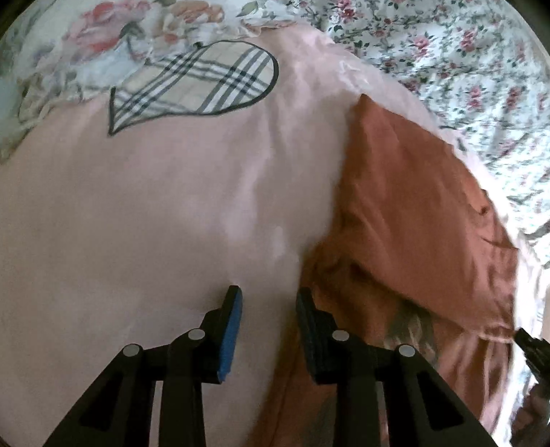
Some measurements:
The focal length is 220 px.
distance camera to point (357, 276) - 5 inches.
depth of point (306, 296) - 4 inches.
camera-to-point (371, 228) distance - 5 inches.
point (92, 130) z distance from camera - 5 inches.
point (376, 111) compared to point (153, 316), nearer - Point (153, 316).
straight-line distance point (357, 276) to point (306, 296) - 2 inches.
measured distance point (415, 297) to point (376, 111) - 8 inches.
